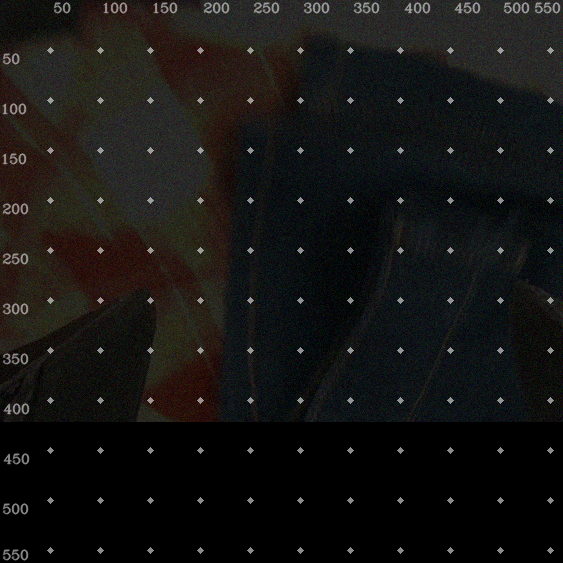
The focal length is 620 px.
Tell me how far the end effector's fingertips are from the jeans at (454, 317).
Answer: 0.11 meters.
